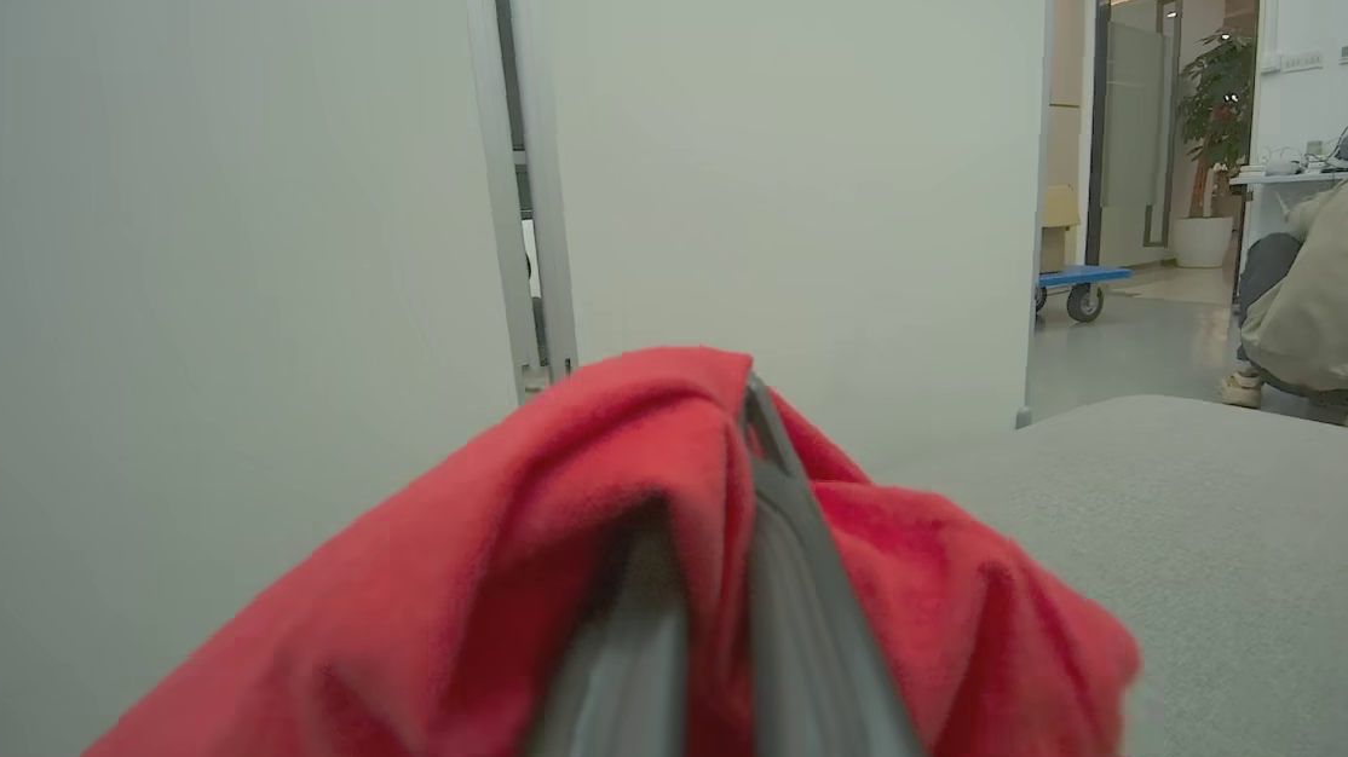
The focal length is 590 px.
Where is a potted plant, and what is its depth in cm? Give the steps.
Location: (1217, 103)
Endpoints: (1206, 266), (1220, 31)
Span in the image = sqrt((1220 - 1206)^2 + (266 - 31)^2) = 235 px
True span: about 142.5 cm
Depth = focal length * true span / span in the image = 590 * 142.5 / 235 = 357.8 cm
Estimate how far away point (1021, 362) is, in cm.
118.9
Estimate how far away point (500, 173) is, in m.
0.683
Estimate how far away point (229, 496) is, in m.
0.600
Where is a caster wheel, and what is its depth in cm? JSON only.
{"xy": [1083, 305], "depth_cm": 313.0}
